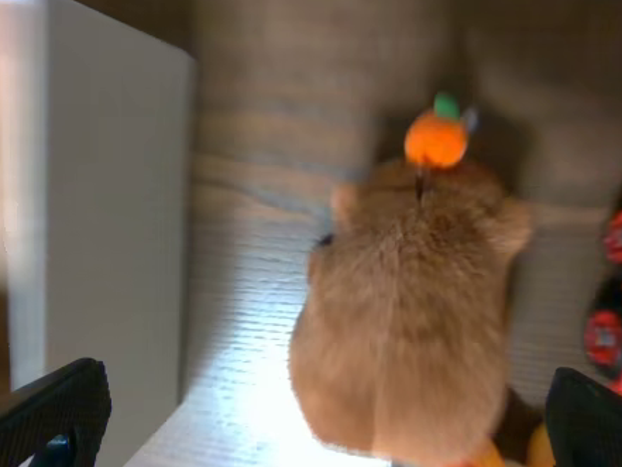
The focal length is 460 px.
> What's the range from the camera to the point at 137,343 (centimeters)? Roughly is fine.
21 cm
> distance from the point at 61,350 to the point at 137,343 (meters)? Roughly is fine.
0.05 m
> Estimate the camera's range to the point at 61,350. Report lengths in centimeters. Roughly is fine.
16 cm
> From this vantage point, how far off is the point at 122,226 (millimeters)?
183 mm
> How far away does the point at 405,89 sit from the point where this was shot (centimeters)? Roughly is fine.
20 cm
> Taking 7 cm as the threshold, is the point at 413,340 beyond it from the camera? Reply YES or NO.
YES
